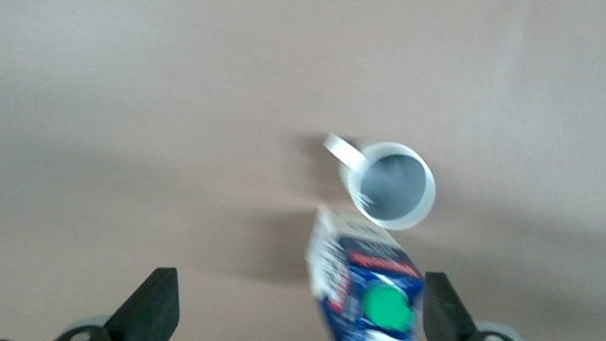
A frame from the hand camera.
In the wrist view, how should the gripper be shifted to sit in line with the green cap? Report lengths in inches.
=> right: 2.0 inches, down: 2.8 inches
left or right for the cup
=> right
How far should the end effector advance along its axis to be level with the cup? Report lengths in inches.
=> 13.8 inches
Still short of the green cap after the jaws advance 4 inches straight ahead? (yes/no)
=> yes
